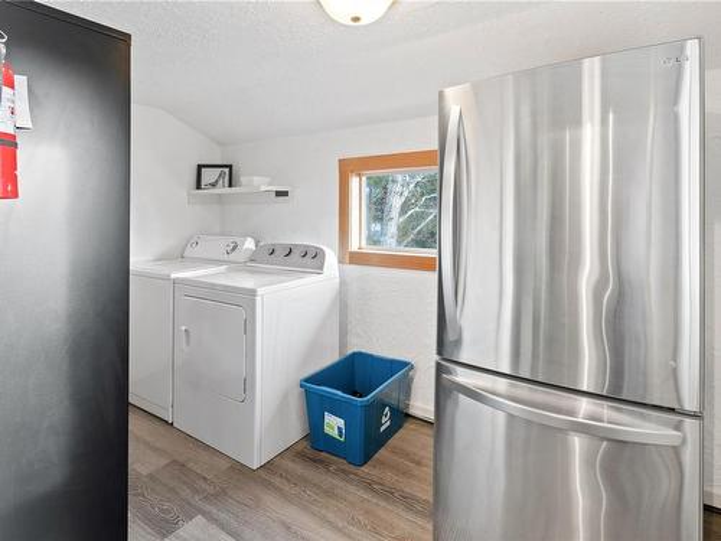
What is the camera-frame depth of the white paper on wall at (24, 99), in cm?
82.4
